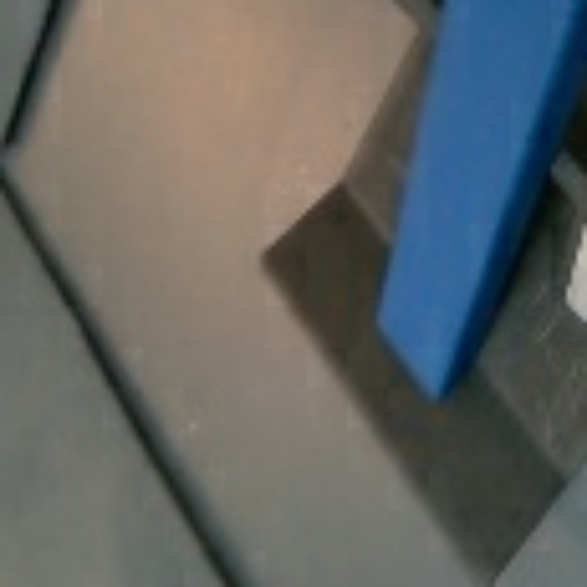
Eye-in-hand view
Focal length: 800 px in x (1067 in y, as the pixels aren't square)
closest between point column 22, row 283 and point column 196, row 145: point column 196, row 145
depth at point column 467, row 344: 254 mm
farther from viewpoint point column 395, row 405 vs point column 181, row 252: point column 181, row 252
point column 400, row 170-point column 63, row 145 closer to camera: point column 400, row 170
